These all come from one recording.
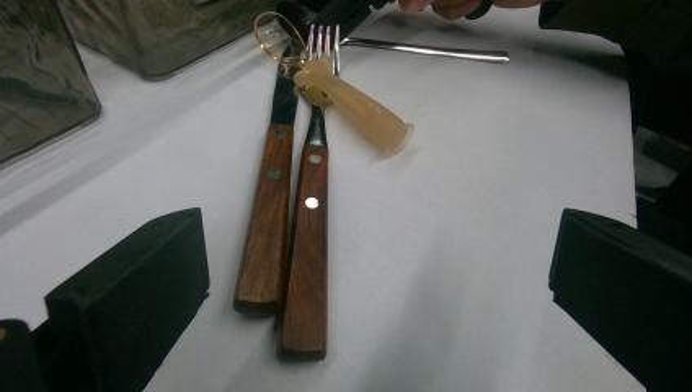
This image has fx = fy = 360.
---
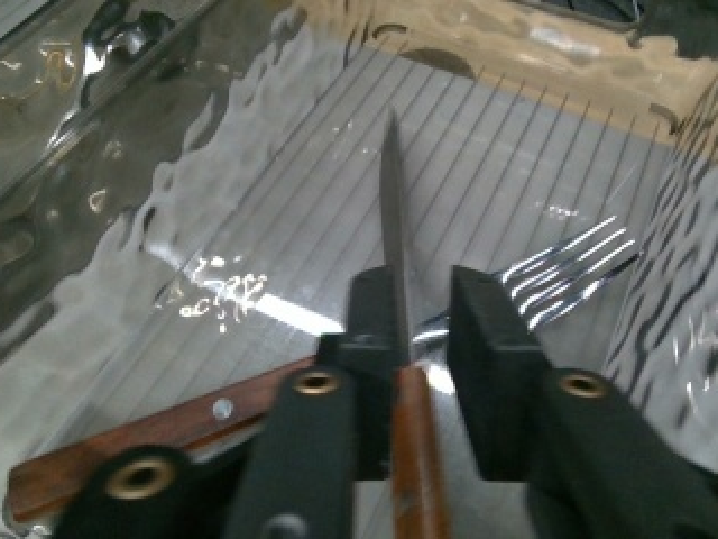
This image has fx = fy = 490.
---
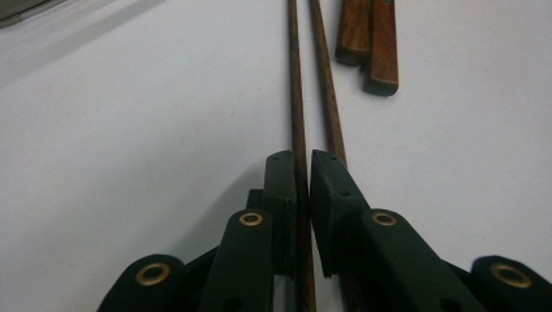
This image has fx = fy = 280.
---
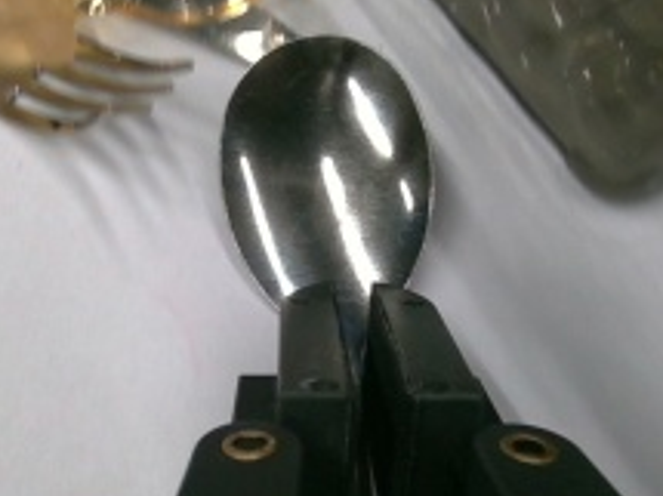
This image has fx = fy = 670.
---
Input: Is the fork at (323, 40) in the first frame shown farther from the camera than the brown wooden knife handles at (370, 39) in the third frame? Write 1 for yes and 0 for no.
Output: 1
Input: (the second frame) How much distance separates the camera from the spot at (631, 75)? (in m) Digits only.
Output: 0.205
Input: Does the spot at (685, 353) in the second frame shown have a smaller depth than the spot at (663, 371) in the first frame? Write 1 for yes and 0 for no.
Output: 0
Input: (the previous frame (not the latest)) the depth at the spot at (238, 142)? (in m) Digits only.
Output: 0.122
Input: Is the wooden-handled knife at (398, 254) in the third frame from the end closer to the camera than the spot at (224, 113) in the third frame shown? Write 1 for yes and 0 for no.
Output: 0
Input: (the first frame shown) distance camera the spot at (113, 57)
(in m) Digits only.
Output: 0.205
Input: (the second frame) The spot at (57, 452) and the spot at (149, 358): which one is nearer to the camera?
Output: spot at (57, 452)
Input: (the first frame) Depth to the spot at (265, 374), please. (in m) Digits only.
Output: 0.116
